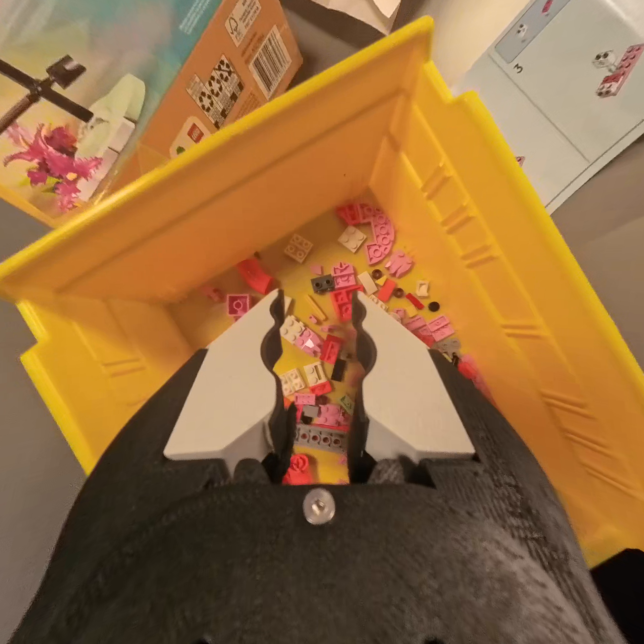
Input: Which is the closer of the two, point [2, 592] or point [196, 430]?
Output: point [196, 430]
Input: Point [147, 327] and point [523, 158]: which is further from the camera?
Output: point [523, 158]
Input: is the camera less than 0.056 metres away from point [407, 81]
(yes/no)
Output: no
Input: Estimate depth: point [287, 458].
Output: around 0.200 metres
Input: How far off is point [642, 322] from whoever took this picture?
Output: around 0.211 metres
